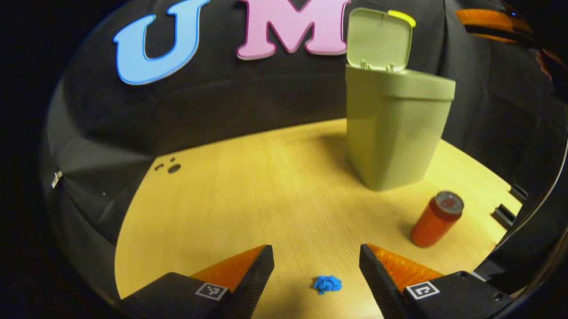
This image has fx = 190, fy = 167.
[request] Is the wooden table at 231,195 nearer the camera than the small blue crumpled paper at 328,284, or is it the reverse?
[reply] the small blue crumpled paper
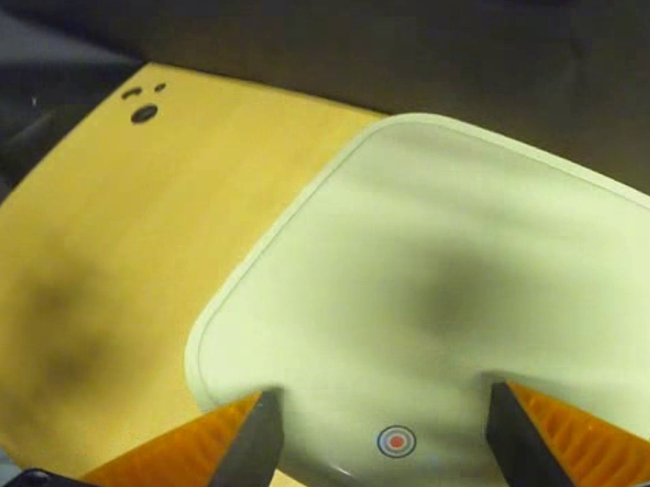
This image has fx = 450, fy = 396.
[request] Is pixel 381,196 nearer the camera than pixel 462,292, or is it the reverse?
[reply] pixel 462,292
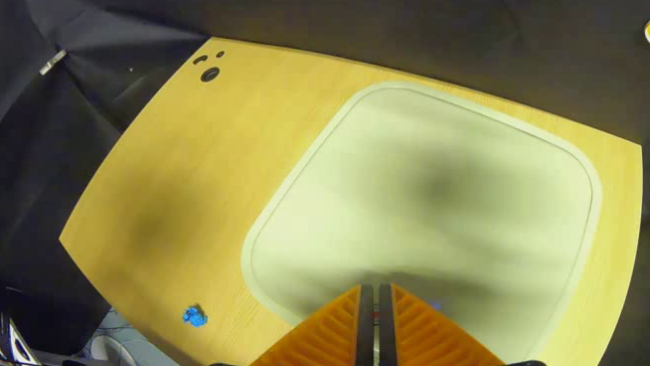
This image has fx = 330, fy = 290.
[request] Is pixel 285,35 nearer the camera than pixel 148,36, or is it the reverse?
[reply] pixel 285,35
